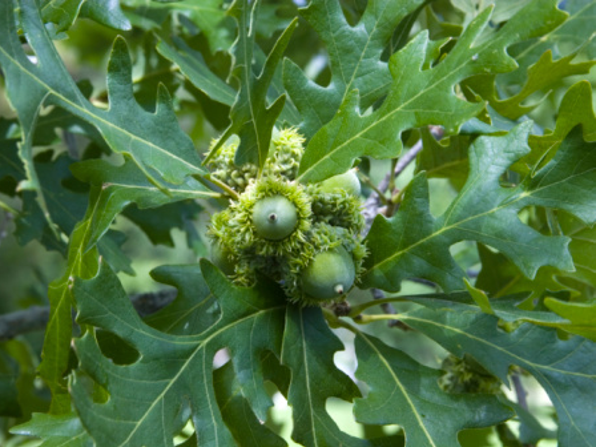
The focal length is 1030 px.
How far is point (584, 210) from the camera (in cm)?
39.8
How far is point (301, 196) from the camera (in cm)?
40.0
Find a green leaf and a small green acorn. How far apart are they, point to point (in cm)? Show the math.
Green leaf: at (85, 248), depth ≈ 39.6 cm
Small green acorn: at (329, 274), depth ≈ 39.2 cm
Difference in the image plane ≈ 9.4 cm
Depth difference = 39.6 - 39.2 = 0.4 cm
Distance = √(difference in the image plane² + depth difference²) = √(9.4² + 0.4²) = 9.4 cm
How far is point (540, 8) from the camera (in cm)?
42.6
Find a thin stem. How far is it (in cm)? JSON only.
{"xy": [24, 321], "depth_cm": 57.1}
